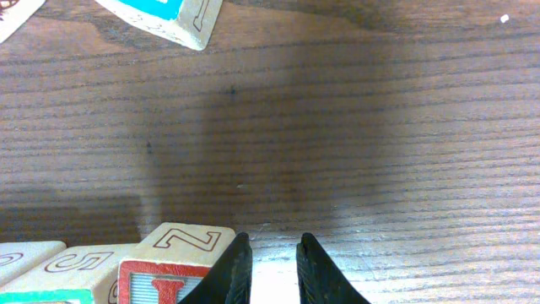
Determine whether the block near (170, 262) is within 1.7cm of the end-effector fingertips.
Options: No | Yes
No
